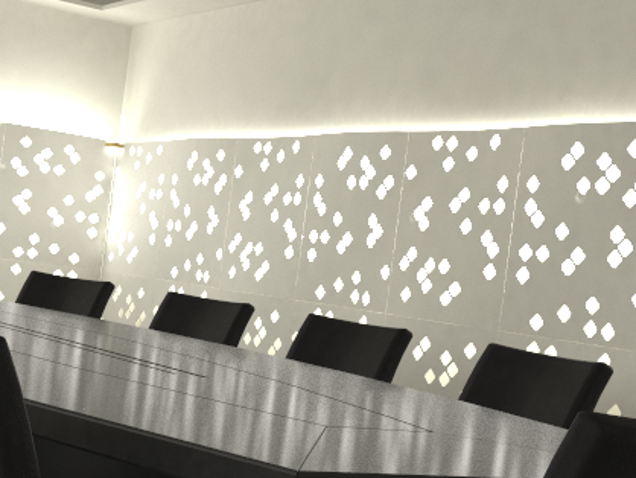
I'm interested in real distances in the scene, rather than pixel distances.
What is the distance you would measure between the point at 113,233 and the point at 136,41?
98cm

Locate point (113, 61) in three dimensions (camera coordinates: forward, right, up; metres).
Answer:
(6.92, -1.05, 0.91)

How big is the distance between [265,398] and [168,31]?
4.81 metres

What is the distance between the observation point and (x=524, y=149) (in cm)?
432

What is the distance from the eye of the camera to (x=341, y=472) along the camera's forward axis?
1.33 m

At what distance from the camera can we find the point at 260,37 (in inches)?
232

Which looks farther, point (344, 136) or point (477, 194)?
point (344, 136)

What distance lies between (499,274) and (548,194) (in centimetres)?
32

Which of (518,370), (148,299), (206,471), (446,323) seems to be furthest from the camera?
(148,299)

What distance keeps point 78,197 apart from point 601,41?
3.25m

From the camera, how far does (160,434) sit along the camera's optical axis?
1.44 metres

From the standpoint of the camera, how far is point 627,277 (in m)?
3.90

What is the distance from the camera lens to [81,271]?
6.72 metres

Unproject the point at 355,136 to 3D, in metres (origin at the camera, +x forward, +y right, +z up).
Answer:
(5.05, 0.14, 0.38)

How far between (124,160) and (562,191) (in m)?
3.10

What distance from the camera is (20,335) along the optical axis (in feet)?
8.88

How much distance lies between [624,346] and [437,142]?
3.96 feet

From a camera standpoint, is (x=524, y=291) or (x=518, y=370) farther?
(x=524, y=291)

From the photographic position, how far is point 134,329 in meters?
3.50

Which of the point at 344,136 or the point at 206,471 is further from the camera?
the point at 344,136

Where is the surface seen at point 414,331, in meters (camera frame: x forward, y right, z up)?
(4.63, 0.33, -0.32)

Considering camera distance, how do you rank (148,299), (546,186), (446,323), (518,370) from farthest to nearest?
(148,299) > (446,323) > (546,186) > (518,370)

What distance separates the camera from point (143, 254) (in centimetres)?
638
